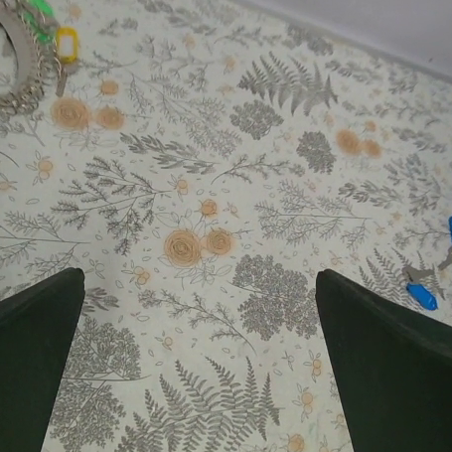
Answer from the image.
### If the gripper moved a little to the left in this view, would it get closer to the blue-tagged key located at 417,291?
no

### Which vertical rule-of-thirds line is the blue-tagged key located at 417,291 farther from: right or left?
left

